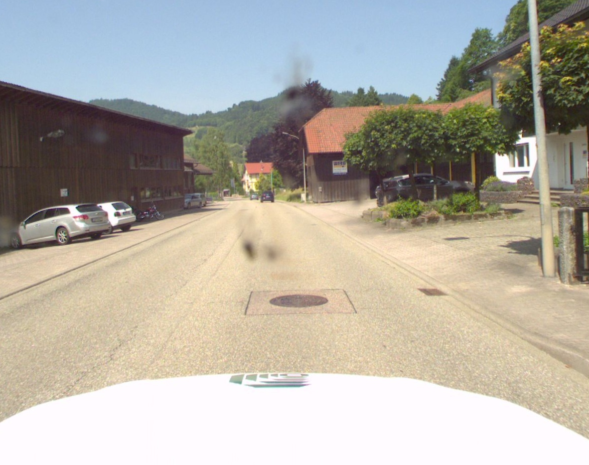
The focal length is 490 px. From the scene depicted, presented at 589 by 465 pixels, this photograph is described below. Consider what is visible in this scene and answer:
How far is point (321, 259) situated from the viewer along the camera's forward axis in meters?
10.8

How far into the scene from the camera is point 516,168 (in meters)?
23.3

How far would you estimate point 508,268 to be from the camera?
842cm

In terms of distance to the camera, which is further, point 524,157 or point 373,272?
point 524,157

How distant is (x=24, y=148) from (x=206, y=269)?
57.6 ft

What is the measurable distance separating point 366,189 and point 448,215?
2878 centimetres

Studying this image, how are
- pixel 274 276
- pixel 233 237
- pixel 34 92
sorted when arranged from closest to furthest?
pixel 274 276
pixel 233 237
pixel 34 92

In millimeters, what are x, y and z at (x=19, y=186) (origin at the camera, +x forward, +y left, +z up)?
(22027, 13014, 2128)

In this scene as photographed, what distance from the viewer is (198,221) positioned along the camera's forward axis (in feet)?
90.9

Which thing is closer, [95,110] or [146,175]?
[95,110]

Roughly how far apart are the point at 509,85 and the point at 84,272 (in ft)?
29.4

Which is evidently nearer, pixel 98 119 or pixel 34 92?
pixel 34 92

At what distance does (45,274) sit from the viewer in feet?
33.3

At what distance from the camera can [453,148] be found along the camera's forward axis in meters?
15.8

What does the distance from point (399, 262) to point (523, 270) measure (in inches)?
100

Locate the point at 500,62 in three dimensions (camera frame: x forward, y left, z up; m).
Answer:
(8.05, -3.37, 2.79)

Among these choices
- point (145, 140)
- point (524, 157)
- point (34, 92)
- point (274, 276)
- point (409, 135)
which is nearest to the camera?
point (274, 276)

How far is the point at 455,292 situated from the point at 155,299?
4326 millimetres

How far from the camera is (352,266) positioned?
9809mm

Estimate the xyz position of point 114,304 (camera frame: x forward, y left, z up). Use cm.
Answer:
(688, 259, -100)

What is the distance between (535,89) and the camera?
288 inches

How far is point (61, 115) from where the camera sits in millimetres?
25052

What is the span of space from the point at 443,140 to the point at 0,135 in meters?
18.7
